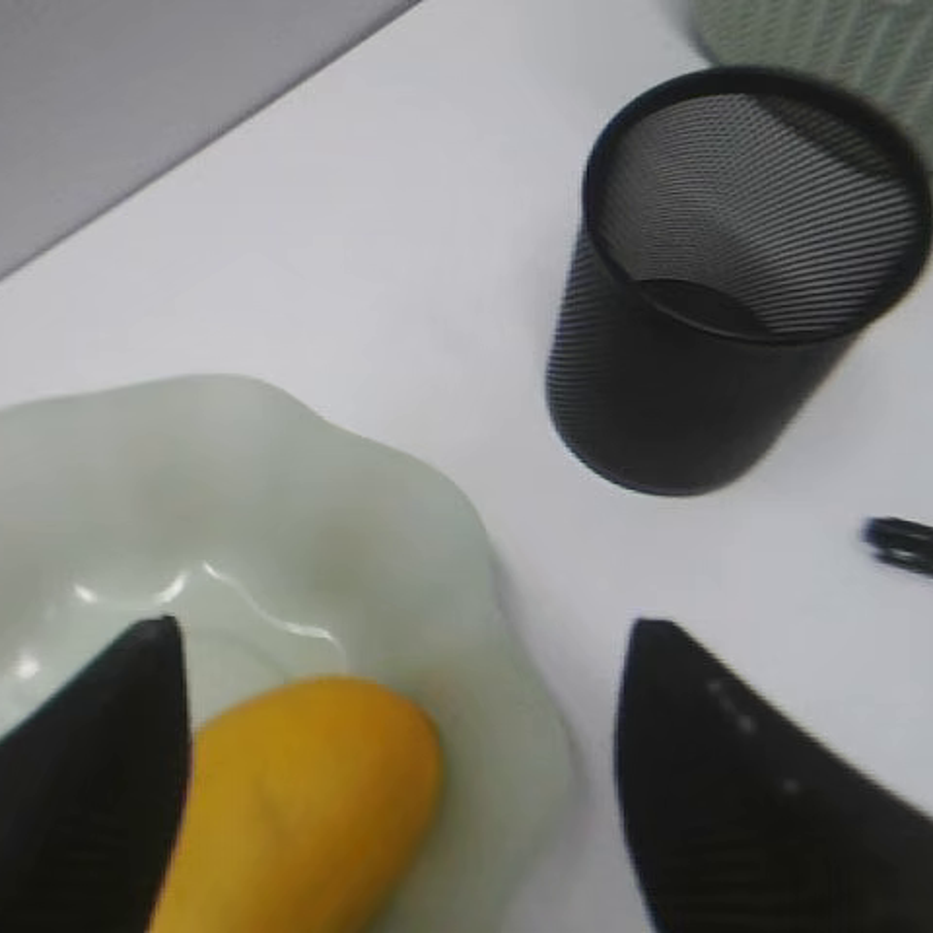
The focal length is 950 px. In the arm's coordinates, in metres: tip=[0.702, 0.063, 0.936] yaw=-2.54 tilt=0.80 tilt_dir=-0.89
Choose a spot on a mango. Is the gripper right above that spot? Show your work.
Mango: at (310, 797)
Where the gripper would land: (427, 777)
Gap right in the image ≈ -0.028 m
Gap up in the image ≈ -0.005 m
Image right, in the arm's axes = (cos(yaw), sin(yaw)) = (cos(-2.54), sin(-2.54)) = (-0.824, -0.566)
Image up, in the arm's axes = (-sin(yaw), cos(yaw)) = (0.566, -0.824)
Move = gap right × image right + gap up × image up = -0.028 × (-0.824, -0.566) + (-0.005) × (0.566, -0.824) = (0.020, 0.020) m
Target = tip + move = (0.702, 0.063) + (0.020, 0.020) = (0.722, 0.083) m
Length of the move = √(0.020² + 0.020²) = 0.028 m
Lined up (within 0.02 m)? 0.028 ≥ 0.02, so no
